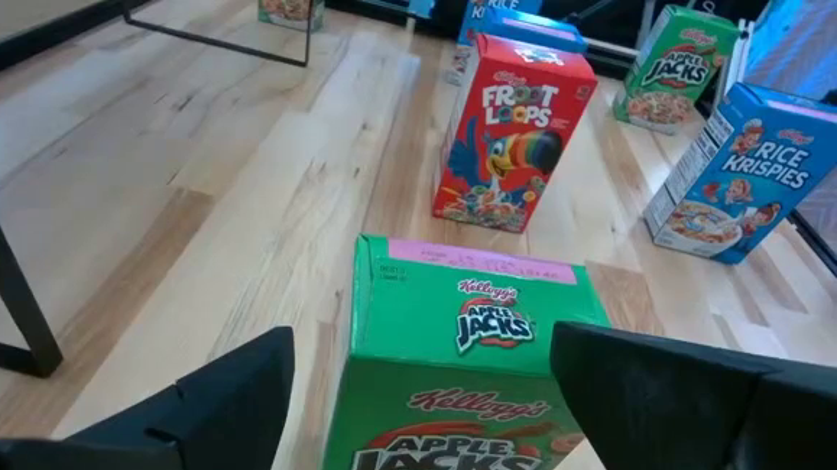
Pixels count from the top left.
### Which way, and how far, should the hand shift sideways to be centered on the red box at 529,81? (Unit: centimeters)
That's 8 cm right.

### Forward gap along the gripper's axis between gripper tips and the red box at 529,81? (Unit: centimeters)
Roughly 20 cm.

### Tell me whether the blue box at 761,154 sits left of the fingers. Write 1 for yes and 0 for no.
0

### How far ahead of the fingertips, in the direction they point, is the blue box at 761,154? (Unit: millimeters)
The blue box at 761,154: 234 mm.

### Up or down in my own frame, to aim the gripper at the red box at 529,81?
Go up.

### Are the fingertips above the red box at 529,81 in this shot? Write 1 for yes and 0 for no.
0.

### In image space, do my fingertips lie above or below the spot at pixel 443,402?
The fingertips appear above the spot at pixel 443,402 in the image.

